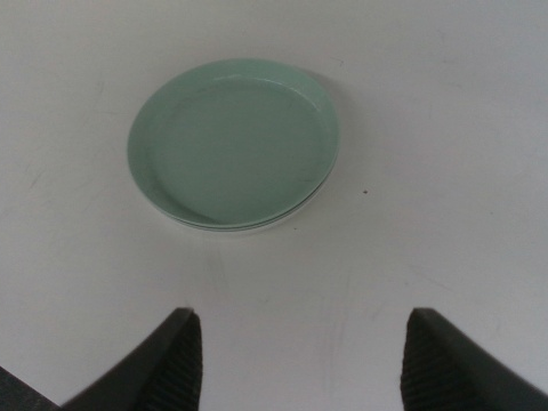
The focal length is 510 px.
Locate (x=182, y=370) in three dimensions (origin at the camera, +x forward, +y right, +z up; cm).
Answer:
(9.7, -1.7, -3.1)

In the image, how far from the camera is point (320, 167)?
0.442 m

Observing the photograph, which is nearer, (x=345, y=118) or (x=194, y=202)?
(x=194, y=202)

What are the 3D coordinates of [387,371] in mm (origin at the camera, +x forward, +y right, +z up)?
(357, 78, -114)

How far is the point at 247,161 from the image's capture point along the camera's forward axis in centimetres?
45.5

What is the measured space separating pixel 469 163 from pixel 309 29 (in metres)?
0.224

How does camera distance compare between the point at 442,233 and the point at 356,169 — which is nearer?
the point at 442,233

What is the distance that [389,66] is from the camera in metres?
0.505

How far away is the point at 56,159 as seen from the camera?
48.7 centimetres

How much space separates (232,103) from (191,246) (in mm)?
151

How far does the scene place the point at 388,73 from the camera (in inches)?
19.72

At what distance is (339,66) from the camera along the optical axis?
0.513m

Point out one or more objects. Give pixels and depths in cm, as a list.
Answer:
- green bowl (235,139): 46.9 cm

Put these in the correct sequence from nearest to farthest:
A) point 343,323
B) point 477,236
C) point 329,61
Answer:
1. point 343,323
2. point 477,236
3. point 329,61

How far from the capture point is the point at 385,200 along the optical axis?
0.428 m

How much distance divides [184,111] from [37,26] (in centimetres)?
24.4

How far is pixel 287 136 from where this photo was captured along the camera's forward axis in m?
0.466

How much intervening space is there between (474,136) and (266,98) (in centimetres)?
19.0
